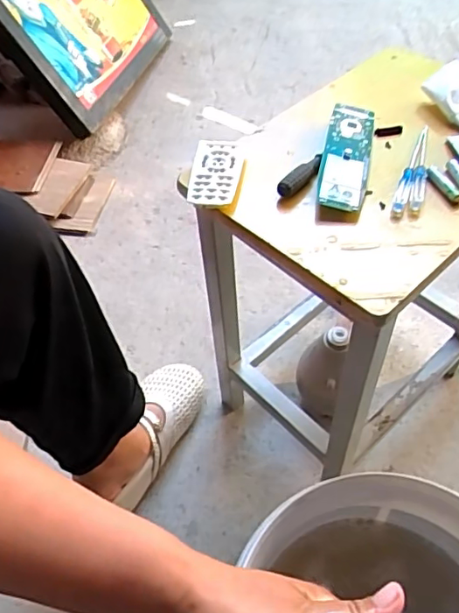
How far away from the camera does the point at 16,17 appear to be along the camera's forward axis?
3.588 ft

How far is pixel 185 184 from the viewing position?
0.494 metres

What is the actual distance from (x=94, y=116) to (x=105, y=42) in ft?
0.727

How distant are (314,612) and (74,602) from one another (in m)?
0.134

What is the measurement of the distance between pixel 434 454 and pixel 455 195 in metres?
0.452

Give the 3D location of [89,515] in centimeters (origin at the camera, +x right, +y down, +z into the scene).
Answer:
(-7.9, 11.8, 31.4)

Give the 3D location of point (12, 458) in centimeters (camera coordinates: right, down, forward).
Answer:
(-12.6, 8.8, 32.2)

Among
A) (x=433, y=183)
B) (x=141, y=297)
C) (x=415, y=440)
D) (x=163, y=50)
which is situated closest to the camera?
(x=433, y=183)

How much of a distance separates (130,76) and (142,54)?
105 mm

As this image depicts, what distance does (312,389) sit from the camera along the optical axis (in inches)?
29.95

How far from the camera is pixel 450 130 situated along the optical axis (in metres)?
0.523

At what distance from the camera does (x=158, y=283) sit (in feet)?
3.323

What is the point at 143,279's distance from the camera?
40.09 inches

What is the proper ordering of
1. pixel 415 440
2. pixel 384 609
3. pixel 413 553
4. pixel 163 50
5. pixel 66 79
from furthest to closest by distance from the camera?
pixel 163 50, pixel 66 79, pixel 415 440, pixel 413 553, pixel 384 609

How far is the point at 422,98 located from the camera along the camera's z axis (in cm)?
54.6

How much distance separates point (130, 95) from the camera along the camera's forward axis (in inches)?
53.05

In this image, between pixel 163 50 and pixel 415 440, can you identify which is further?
pixel 163 50

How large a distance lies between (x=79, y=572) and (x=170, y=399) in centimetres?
49.0

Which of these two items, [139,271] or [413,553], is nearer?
[413,553]

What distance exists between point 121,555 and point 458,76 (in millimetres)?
507

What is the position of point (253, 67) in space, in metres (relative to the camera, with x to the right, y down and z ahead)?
(0.064, -0.649, 1.464)

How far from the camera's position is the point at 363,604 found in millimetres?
295

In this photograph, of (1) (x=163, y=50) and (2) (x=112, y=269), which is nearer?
(2) (x=112, y=269)
